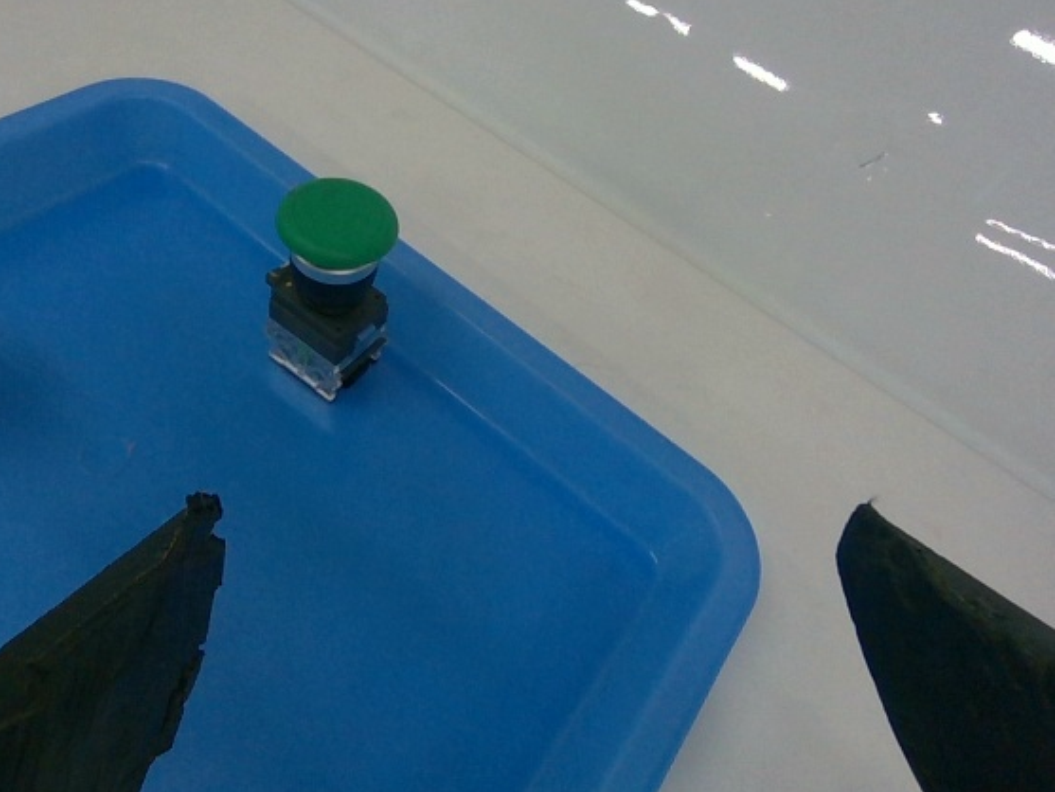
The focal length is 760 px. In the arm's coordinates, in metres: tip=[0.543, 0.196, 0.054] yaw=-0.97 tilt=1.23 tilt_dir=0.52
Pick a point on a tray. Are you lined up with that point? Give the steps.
Tray: at (489, 592)
Going straight down, the gripper lands at: (383, 770)
Offset right in the image ≈ 0.031 m
Offset up in the image ≈ 0.056 m
Image right, in the arm's axes = (cos(yaw), sin(yaw)) = (cos(-0.97), sin(-0.97)) = (0.565, -0.825)
Image up, in the arm's axes = (-sin(yaw), cos(yaw)) = (0.825, 0.565)
Move = offset right · image right + offset up · image up = 0.031 · (0.565, -0.825) + 0.056 · (0.825, 0.565) = (0.064, 0.006) m
Goal = tip + move = (0.543, 0.196) + (0.064, 0.006) = (0.607, 0.202) m
Distance to move = √(0.064² + 0.006²) = 0.064 m
Lined up (within 0.02 m)? 0.064 ≥ 0.02, so no
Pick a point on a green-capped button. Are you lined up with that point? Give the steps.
Green-capped button: at (338, 222)
Going straight down, the gripper lands at: (383, 770)
Offset right in the image ≈ -0.036 m
Offset up in the image ≈ 0.134 m
Image right, in the arm's axes = (cos(yaw), sin(yaw)) = (cos(-0.97), sin(-0.97)) = (0.565, -0.825)
Image up, in the arm's axes = (-sin(yaw), cos(yaw)) = (0.825, 0.565)
Move = offset right · image right + offset up · image up = -0.036 · (0.565, -0.825) + 0.134 · (0.825, 0.565) = (0.090, 0.105) m
Goal = tip + move = (0.543, 0.196) + (0.090, 0.105) = (0.633, 0.301) m
Distance to move = √(0.090² + 0.105²) = 0.138 m
Lined up (within 0.02 m)? 0.138 ≥ 0.02, so no
